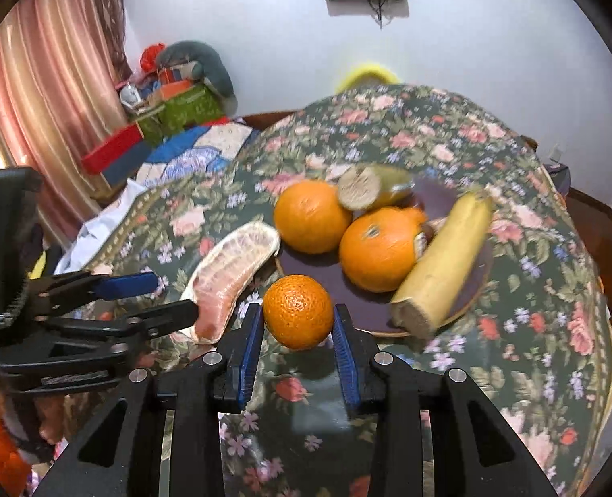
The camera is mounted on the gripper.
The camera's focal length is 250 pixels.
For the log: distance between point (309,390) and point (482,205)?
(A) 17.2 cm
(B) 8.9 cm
(A) 17.2 cm

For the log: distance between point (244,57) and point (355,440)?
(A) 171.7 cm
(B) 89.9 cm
(A) 171.7 cm

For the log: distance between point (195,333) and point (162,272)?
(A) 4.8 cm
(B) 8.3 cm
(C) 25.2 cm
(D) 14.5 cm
(B) 8.3 cm

